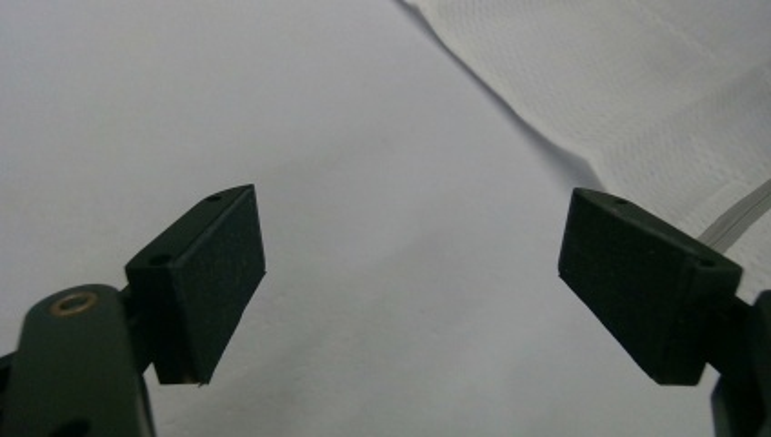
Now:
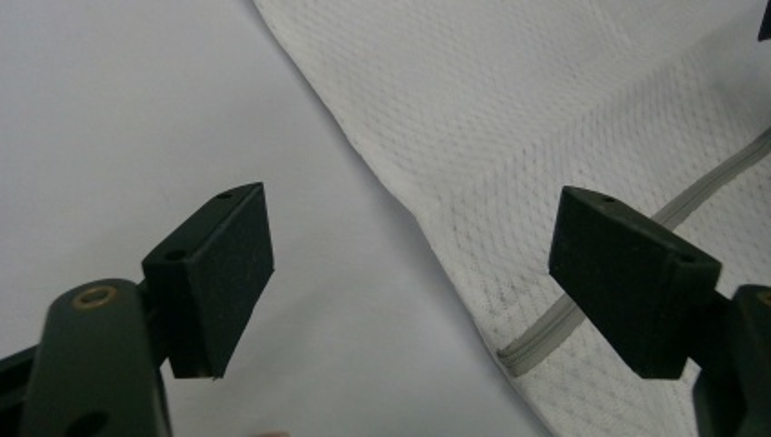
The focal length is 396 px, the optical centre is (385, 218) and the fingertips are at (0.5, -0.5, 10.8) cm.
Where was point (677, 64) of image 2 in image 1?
[761, 72]
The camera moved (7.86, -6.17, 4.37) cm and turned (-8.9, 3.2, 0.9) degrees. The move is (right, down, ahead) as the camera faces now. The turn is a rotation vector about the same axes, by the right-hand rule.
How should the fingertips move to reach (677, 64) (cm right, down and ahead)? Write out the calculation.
Same point in image 1: (761, 72)
Lens distortion: small
Without the rotation = (761, 72) rotated by (8.9, -3.2, -0.9) degrees = (743, 1)
Disparity in x = 743 - 677 = 66 px
Pixels from centre = 743 - 385 = 358 px
Depth = (focal length × move right - pixels from centre × move ahead) / disparity = (396 × 7.86 - 358 × 4.37) / 66 = (3112.56 - 1564.46) / 66 = 1548.1 / 66 = 23.5 cm
Right of the camera ≈ 17.5 cm
Down from the camera ≈ -9.3 cm
From the fingertips = (right, down, depth) - fingertips = (17.5, -9.3, 23.5) - (0.5, -0.5, 10.8) = (17.0, -8.8, 12.7) cm
Would closing now pinch that exact spot? no
